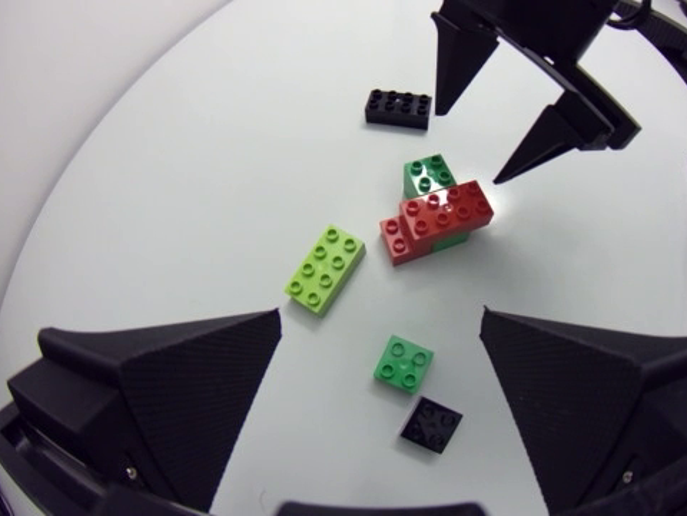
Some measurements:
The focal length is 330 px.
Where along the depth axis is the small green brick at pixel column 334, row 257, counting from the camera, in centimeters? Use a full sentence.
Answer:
The depth at the small green brick at pixel column 334, row 257 is 23.4 cm.
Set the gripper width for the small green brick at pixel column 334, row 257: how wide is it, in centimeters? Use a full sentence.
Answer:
The width across the small green brick at pixel column 334, row 257 works out to 3.3 cm.
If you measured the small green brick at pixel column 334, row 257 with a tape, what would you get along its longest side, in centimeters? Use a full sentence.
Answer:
Measured along its longest side, the small green brick at pixel column 334, row 257 is about 6.2 cm.
